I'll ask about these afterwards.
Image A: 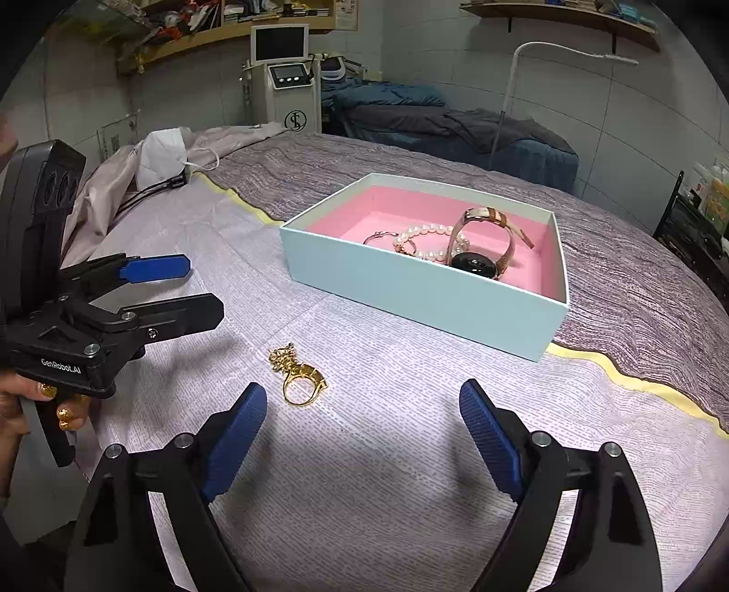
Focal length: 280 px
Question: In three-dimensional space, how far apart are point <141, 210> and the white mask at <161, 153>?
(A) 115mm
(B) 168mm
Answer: A

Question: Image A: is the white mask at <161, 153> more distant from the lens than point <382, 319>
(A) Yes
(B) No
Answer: A

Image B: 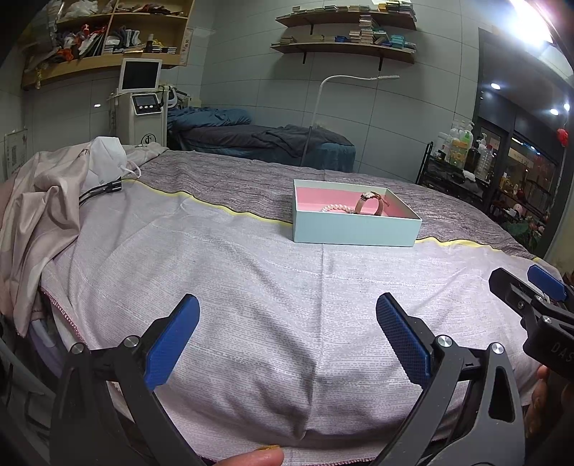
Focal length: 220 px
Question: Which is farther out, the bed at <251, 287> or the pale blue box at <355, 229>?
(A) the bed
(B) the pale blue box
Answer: B

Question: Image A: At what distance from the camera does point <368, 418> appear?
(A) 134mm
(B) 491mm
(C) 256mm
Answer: A

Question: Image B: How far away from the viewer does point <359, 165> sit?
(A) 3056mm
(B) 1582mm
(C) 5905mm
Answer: B

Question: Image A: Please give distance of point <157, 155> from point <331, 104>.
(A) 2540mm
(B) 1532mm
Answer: B

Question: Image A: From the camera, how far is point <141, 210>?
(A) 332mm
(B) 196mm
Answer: A

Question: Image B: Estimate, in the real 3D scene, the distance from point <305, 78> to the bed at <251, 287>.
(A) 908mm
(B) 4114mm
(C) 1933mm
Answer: C

